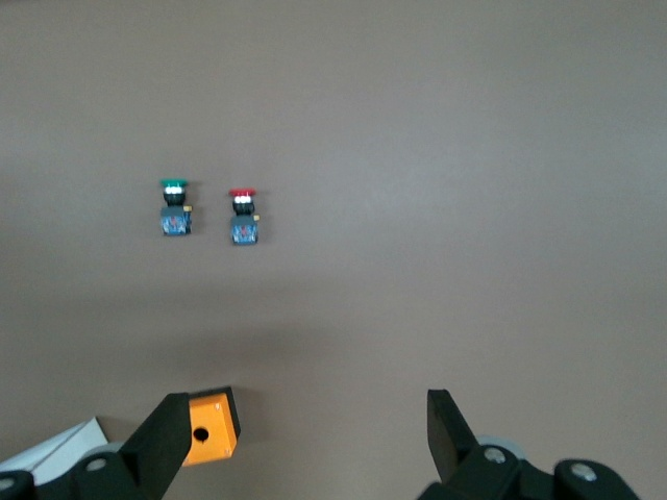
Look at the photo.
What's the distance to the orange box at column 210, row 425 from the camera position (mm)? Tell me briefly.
Somewhere near 555mm.
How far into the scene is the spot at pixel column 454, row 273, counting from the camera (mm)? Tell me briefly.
Close to 612mm.
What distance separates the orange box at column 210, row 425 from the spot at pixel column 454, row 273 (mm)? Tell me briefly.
It's about 415mm.
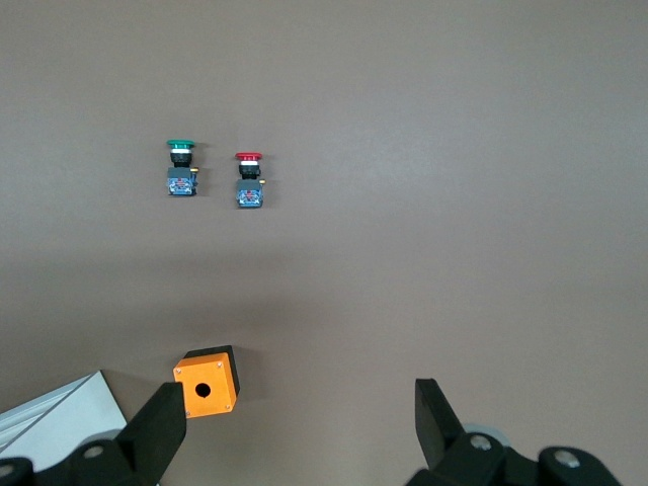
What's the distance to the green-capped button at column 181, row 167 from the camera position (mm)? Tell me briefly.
Somewhere near 558mm.
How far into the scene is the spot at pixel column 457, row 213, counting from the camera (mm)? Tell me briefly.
Close to 600mm.
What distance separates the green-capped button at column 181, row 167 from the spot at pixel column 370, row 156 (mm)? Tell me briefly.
It's about 274mm.
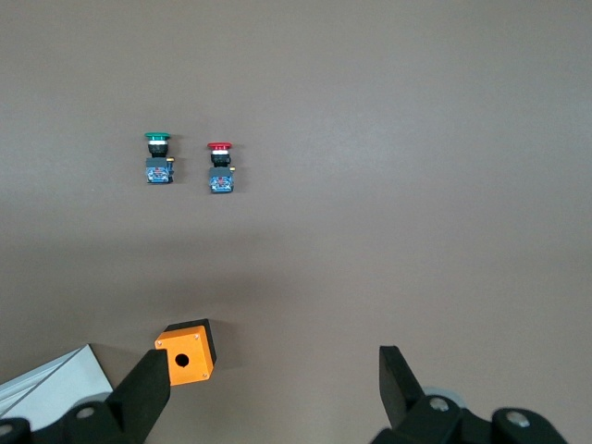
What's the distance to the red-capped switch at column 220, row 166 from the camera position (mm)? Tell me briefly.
Somewhere near 564mm.
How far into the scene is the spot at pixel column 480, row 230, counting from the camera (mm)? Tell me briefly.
Close to 610mm.
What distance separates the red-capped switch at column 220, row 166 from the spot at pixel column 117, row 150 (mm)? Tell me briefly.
It's about 174mm.
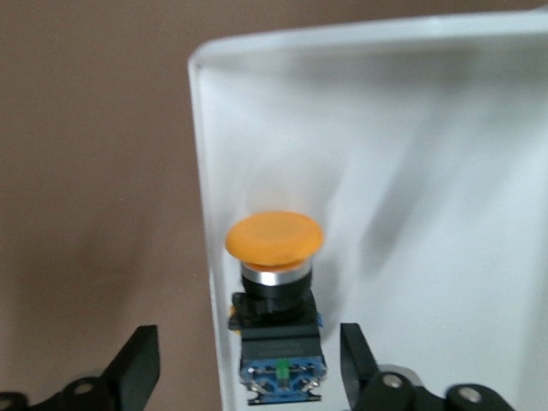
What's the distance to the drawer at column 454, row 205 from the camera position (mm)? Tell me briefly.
Somewhere near 195mm.
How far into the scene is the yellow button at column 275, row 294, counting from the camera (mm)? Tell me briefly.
Close to 163mm.
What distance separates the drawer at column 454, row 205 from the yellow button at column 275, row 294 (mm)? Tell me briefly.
It's about 102mm.
